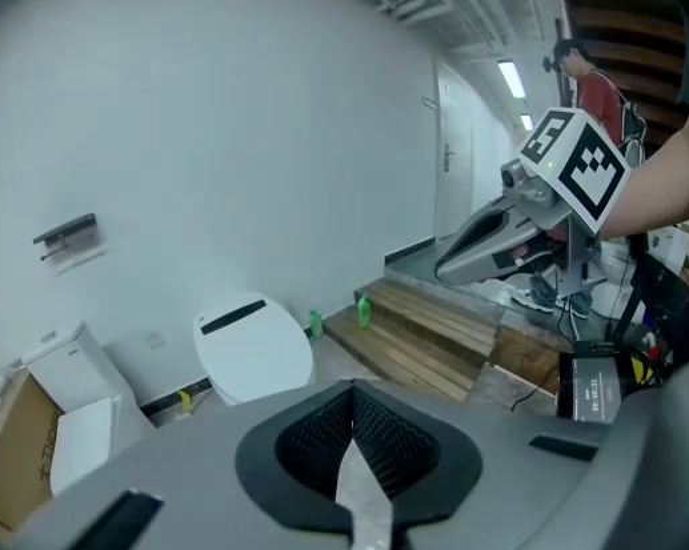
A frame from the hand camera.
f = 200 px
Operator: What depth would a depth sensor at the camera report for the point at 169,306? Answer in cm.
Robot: approximately 82.6 cm
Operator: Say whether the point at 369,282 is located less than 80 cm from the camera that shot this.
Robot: no
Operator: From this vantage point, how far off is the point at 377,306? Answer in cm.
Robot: approximately 146.1 cm
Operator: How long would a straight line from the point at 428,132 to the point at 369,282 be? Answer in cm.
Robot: approximately 161.2 cm
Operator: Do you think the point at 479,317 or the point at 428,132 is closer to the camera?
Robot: the point at 479,317
